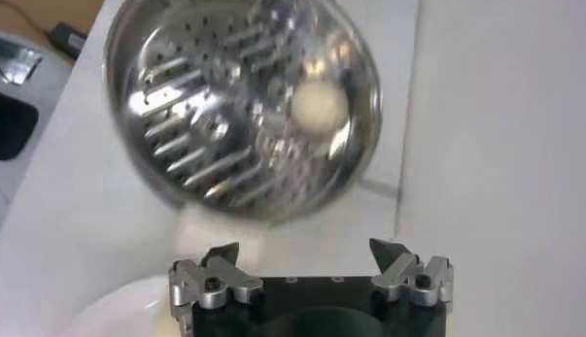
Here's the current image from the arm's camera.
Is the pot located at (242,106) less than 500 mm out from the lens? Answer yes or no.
yes
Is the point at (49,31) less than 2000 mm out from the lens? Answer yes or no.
yes
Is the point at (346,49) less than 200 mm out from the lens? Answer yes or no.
no
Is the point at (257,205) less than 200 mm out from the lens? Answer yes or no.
no
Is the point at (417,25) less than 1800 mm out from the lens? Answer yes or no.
yes
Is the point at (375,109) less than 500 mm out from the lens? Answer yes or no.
yes
